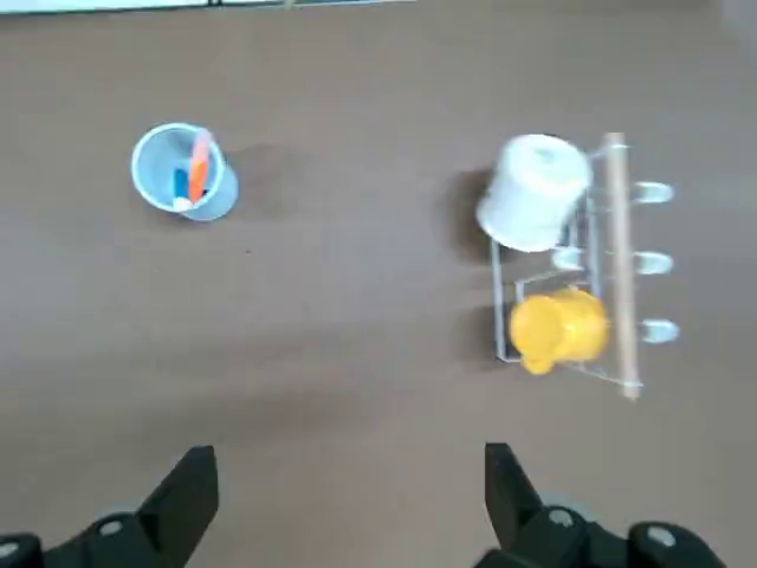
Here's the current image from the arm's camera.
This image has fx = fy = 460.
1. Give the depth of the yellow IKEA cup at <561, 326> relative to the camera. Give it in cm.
42.8 centimeters
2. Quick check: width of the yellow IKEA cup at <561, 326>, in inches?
2.6 inches
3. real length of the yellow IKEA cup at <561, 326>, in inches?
3.8 inches
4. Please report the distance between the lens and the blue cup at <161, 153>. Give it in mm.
484 millimeters
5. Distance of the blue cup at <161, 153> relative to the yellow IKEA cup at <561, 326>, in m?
0.444 meters
